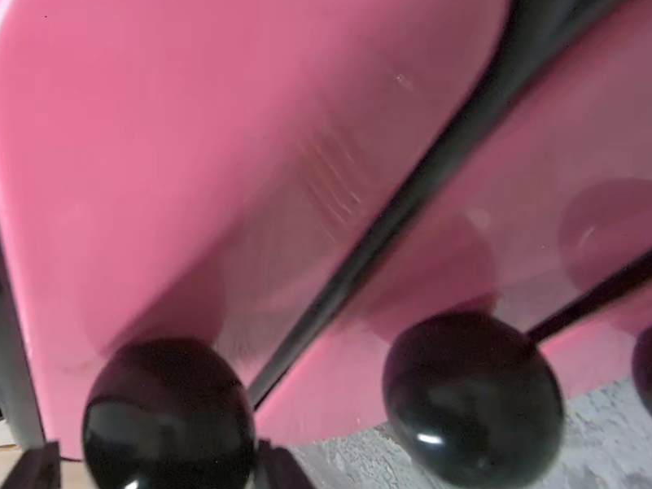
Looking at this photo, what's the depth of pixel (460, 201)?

3.3 inches

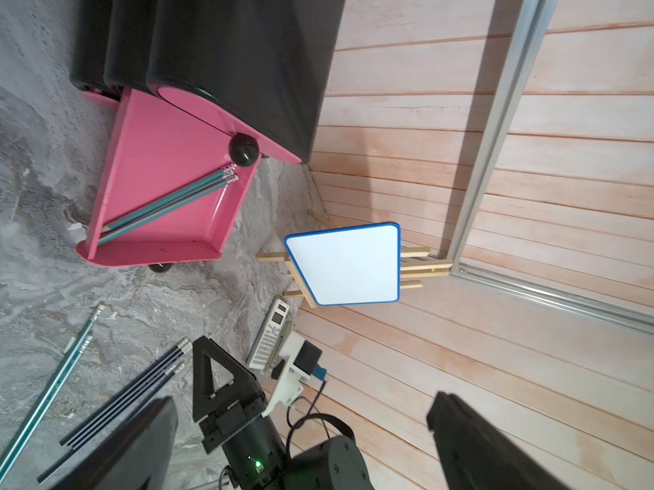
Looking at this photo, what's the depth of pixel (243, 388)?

11.0 inches

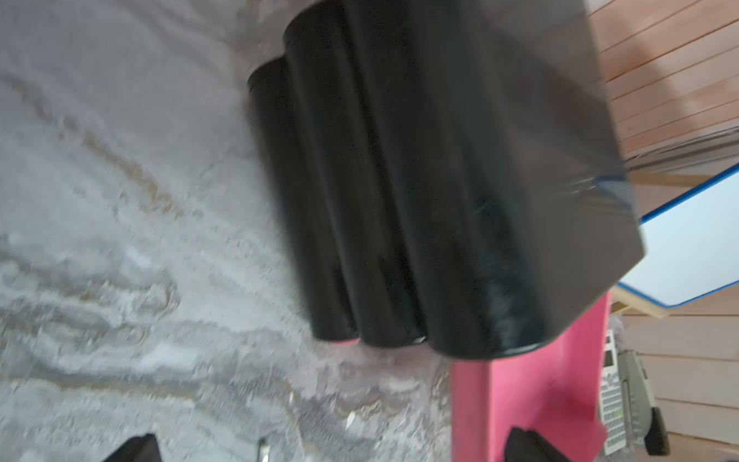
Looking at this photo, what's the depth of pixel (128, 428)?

8.2 inches

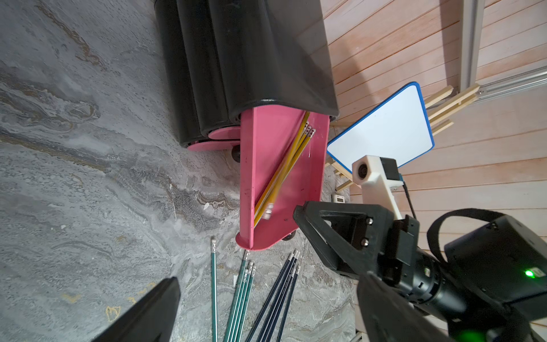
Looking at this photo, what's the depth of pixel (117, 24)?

9.8 inches

